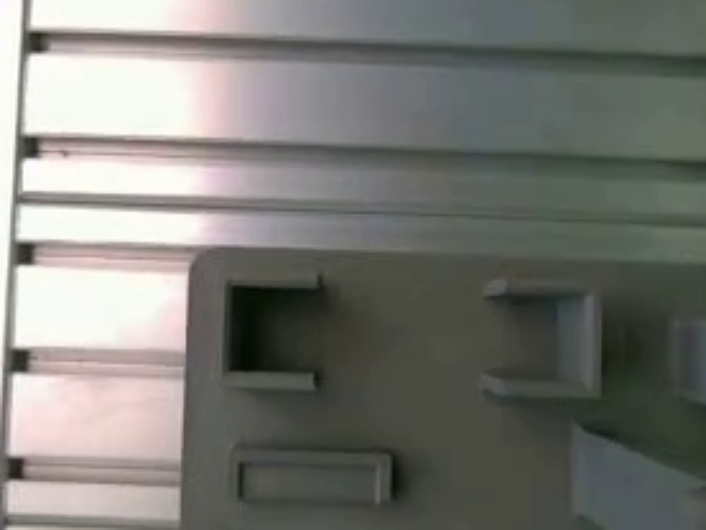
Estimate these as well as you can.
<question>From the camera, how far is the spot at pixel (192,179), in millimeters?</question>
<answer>378 mm.</answer>
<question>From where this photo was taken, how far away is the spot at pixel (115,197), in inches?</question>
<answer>14.9 in.</answer>
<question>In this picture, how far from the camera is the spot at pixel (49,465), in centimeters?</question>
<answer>37.4 cm.</answer>
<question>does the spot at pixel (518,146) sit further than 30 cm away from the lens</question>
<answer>Yes.</answer>
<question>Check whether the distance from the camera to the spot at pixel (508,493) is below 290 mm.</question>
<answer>No.</answer>
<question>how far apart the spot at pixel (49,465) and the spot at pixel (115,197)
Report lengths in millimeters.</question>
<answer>103 mm.</answer>
